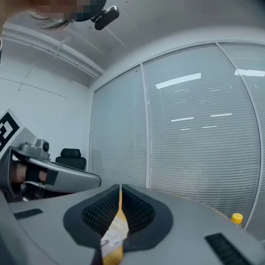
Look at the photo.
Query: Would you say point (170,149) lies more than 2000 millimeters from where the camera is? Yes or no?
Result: no
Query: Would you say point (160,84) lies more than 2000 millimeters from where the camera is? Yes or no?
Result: no
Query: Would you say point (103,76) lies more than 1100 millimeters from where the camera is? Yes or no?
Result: yes
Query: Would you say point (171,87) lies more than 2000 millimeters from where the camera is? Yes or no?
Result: no
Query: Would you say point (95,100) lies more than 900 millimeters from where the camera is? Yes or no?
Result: yes
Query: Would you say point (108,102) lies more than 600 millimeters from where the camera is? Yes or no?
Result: yes
